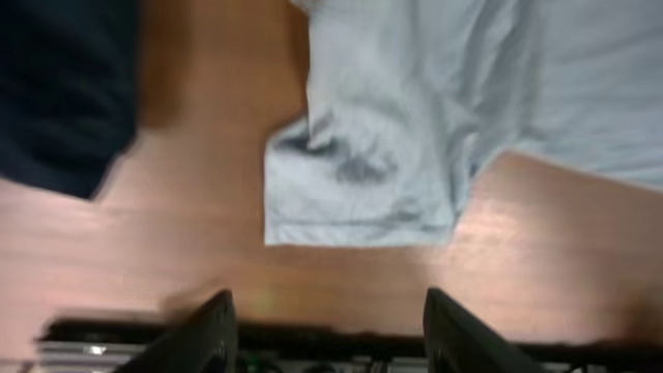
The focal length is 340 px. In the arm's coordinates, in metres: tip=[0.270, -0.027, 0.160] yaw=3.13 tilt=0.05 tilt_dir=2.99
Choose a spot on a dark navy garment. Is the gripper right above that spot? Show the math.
Dark navy garment: pixel (67, 37)
Where the gripper would land: (321, 130)
Offset right in the picture ≈ -0.133 m
Offset up in the picture ≈ 0.064 m
Picture right, in the arm's axes = (cos(yaw), sin(yaw)) = (cos(3.13), sin(3.13)) = (-1.000, 0.012)
Picture up, in the arm's axes = (-sin(yaw), cos(yaw)) = (-0.012, -1.000)
Move = offset right × picture right + offset up × picture up = -0.133 × (-1.000, 0.012) + 0.064 × (-0.012, -1.000) = (0.132, -0.066) m
Target = tip + move = (0.270, -0.027) + (0.132, -0.066) = (0.402, -0.093) m
Length of the move = √(0.132² + (-0.066)²) = 0.148 m
Lined up (within 0.02 m)? 0.148 ≥ 0.02, so no
